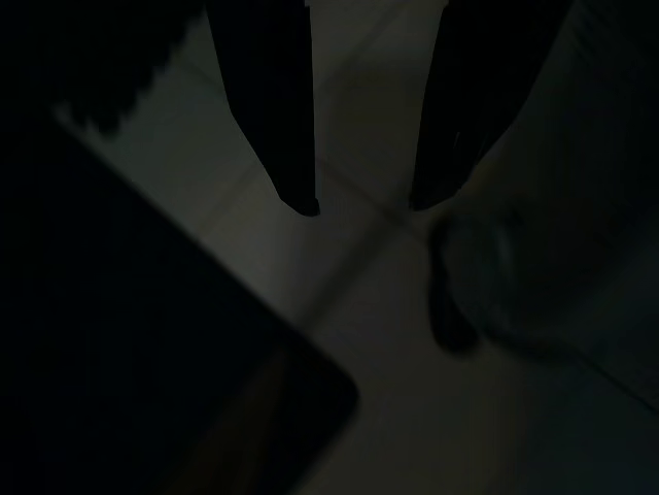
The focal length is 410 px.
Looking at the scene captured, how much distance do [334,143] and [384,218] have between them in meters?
0.156

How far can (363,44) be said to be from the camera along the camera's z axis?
72.3 cm

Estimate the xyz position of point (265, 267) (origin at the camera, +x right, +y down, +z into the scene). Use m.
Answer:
(-0.106, 0.021, 0.662)

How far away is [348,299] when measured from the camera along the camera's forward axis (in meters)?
0.630

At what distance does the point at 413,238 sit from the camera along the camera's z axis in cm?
62.8

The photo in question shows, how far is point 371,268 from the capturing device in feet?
2.073

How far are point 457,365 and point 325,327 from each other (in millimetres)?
201

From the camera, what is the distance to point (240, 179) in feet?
2.296

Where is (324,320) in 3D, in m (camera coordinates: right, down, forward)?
(-0.009, 0.101, 0.631)

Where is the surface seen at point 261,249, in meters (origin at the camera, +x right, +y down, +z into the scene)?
(-0.114, -0.009, 0.669)

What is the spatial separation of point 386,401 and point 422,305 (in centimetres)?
15.1

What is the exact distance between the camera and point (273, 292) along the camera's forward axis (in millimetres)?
652

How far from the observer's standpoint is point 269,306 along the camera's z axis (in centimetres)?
64.8

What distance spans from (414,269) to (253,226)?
0.887ft

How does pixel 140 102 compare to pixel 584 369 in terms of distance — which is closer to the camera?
pixel 584 369

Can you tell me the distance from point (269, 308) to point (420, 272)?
9.54 inches

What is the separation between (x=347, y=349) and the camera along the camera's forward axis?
24.48 inches

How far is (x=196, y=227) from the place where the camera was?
0.698 meters

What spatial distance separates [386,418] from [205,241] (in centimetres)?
40.4
